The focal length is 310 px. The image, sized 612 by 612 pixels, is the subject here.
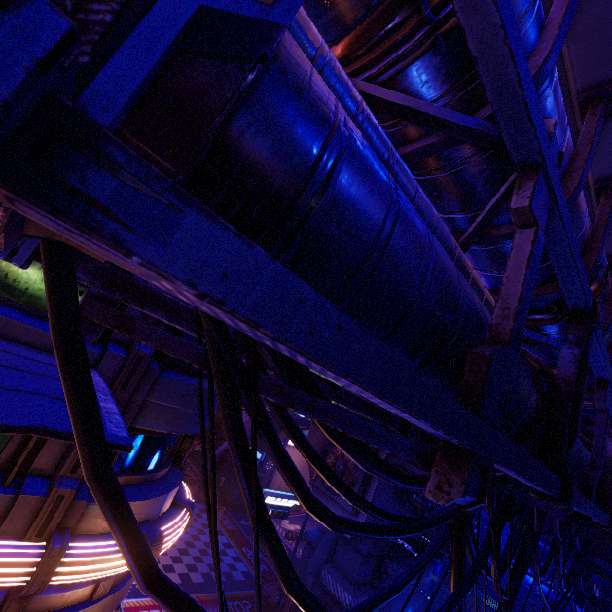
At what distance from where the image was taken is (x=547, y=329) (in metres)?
5.68

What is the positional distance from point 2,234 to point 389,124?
3322 millimetres

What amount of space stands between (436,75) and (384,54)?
478 millimetres

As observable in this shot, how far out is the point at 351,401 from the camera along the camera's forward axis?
4.00 metres

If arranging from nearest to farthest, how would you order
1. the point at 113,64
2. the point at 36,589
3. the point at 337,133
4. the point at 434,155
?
the point at 113,64 → the point at 337,133 → the point at 434,155 → the point at 36,589

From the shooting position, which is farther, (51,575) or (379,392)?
(51,575)

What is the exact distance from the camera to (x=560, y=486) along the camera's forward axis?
3.26 metres

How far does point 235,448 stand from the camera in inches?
75.2

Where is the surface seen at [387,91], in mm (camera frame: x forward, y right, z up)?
(2730, 713, 1868)

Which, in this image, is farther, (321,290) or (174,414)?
(174,414)

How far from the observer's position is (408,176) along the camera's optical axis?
9.73 feet

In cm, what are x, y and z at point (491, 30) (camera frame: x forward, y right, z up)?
(180, 107, 158)

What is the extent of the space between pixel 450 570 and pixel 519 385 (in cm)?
333

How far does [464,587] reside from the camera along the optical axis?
406 centimetres

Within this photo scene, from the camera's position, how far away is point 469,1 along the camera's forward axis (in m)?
1.72

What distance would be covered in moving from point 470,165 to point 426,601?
1409 inches

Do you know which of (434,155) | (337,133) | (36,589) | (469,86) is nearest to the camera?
(337,133)

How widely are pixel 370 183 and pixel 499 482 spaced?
555 cm

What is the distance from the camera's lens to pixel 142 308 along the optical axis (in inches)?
94.6

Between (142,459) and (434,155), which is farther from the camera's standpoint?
(142,459)

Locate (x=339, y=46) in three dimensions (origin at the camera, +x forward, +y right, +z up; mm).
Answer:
(2705, 286, 2246)

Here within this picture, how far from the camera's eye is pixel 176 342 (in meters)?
2.09

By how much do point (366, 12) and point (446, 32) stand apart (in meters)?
0.64
